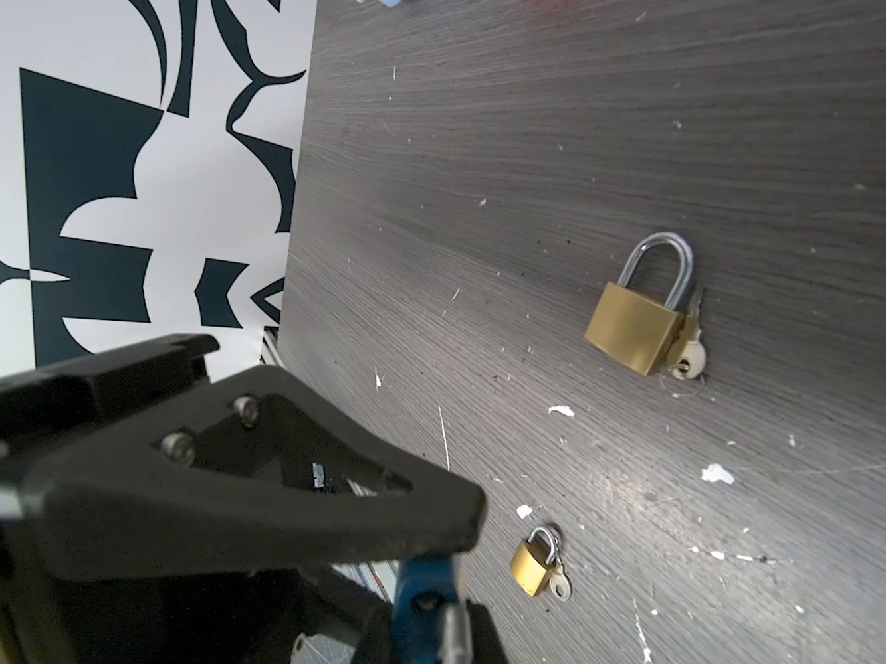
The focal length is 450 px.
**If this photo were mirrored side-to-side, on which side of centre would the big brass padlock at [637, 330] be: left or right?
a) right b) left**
b

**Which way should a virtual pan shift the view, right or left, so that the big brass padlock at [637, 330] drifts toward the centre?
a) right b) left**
a

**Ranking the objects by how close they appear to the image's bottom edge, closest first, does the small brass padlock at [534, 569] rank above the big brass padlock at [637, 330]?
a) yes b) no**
a

